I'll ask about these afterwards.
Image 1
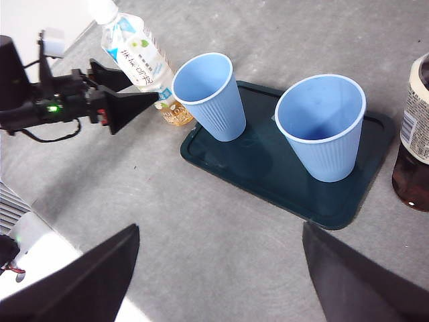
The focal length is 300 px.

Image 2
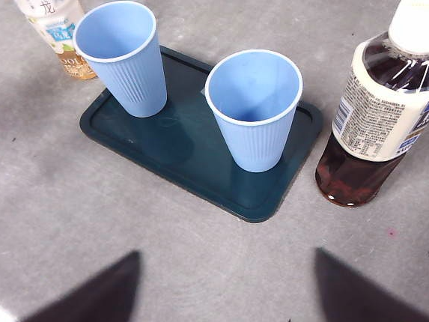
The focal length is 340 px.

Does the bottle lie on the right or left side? right
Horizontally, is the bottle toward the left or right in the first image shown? left
